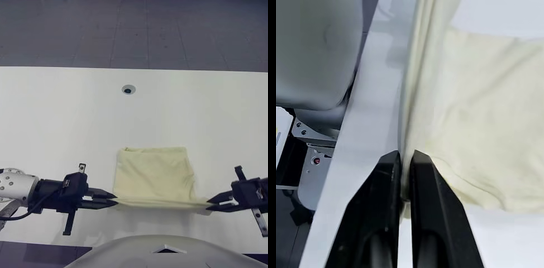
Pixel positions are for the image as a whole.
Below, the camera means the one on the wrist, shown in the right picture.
camera to the T-shirt at pixel (496, 123) distance pls
I need it in cm. Just the number.
Answer: 20
camera to the spot at (494, 47) distance pls
I need it in cm. Just the number.
Answer: 24
camera to the spot at (482, 37) distance pls
I need it in cm. Just the number.
Answer: 24
camera to the spot at (412, 126) distance pls
I need it in cm. Just the number.
Answer: 9
camera to the spot at (382, 9) distance pls
I need it in cm. Just the number.
Answer: 26
camera to the spot at (367, 155) distance pls
I need it in cm. Just the number.
Answer: 19
Between the spot at (388, 179) and the spot at (303, 177), what's closest to the camera?
Answer: spot at (388, 179)
Distance from the spot at (303, 177) to the T-shirt at pixel (496, 123) in cm? Just the number.
Answer: 77
